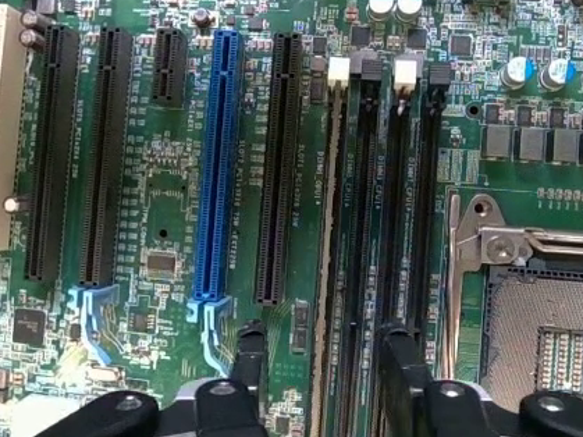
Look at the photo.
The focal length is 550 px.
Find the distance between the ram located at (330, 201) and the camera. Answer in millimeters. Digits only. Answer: 181
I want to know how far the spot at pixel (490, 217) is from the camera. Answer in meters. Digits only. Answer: 0.18
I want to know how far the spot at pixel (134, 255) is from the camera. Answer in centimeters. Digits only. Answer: 19
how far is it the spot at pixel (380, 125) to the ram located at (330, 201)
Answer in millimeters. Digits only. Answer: 30
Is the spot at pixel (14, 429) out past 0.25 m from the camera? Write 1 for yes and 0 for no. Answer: 0
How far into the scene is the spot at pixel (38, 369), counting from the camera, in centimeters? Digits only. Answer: 20
